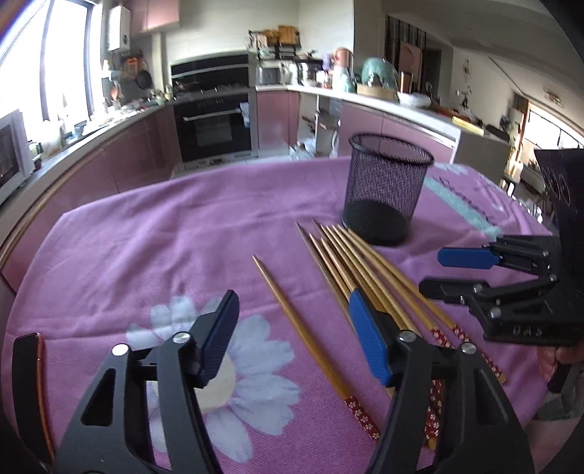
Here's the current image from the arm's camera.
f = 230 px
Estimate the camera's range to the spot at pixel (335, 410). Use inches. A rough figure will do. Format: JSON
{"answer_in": 4}
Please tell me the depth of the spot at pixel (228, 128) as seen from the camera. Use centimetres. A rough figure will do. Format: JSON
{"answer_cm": 202}
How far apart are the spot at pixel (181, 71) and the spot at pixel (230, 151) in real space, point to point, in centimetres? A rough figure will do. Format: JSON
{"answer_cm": 117}
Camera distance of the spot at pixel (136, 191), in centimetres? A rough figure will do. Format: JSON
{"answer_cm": 29}
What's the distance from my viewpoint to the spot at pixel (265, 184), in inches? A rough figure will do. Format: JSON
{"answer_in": 12}
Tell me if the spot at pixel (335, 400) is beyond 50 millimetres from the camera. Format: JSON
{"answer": true}
